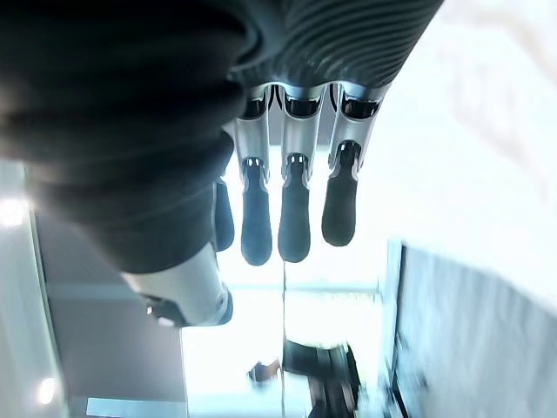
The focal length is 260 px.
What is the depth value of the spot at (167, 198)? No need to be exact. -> Approximately 6 cm.
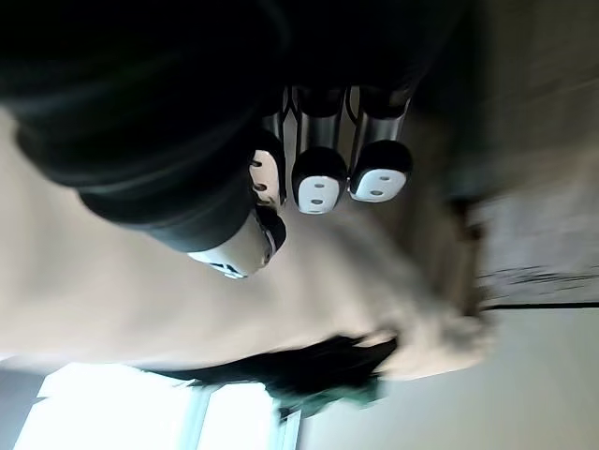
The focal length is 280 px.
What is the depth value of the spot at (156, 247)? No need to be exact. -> Approximately 15 cm.
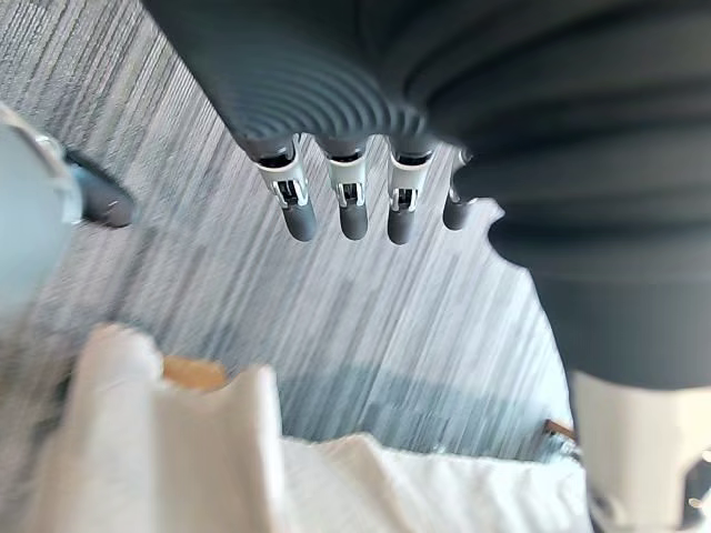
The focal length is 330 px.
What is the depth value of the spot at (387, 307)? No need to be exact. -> Approximately 78 cm.
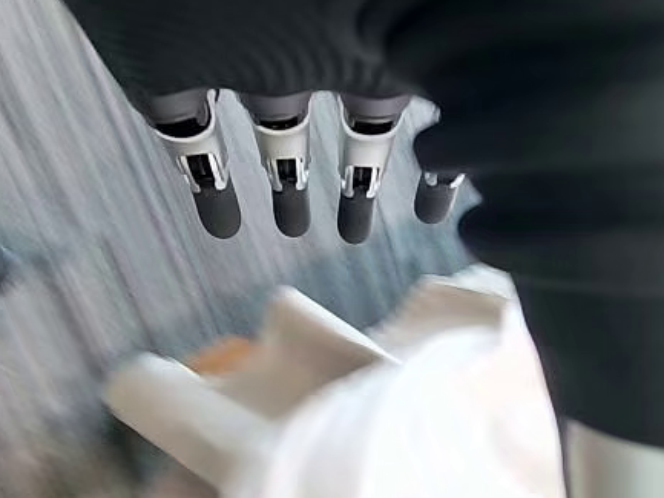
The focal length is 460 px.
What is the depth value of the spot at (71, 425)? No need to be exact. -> Approximately 51 cm.
